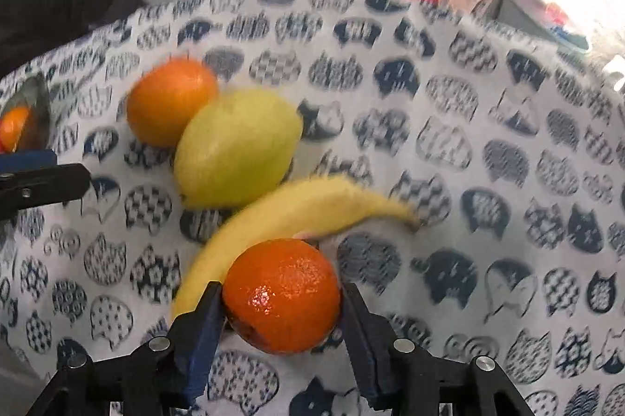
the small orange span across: 5 centimeters
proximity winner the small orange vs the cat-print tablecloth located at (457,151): the small orange
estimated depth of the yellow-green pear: 14 centimeters
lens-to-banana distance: 15 centimeters
